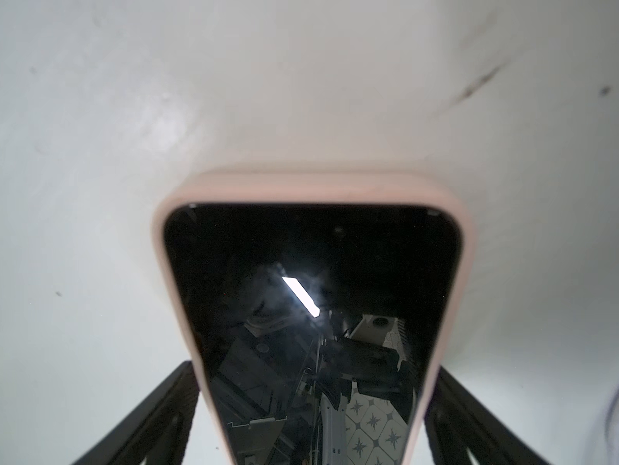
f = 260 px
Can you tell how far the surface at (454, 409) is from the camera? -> 7.5 cm
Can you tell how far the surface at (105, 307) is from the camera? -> 8.3 cm
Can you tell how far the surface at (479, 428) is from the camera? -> 6.6 cm
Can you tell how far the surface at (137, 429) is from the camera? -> 6.6 cm
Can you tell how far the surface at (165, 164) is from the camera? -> 6.1 cm
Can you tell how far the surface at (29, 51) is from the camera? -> 5.2 cm
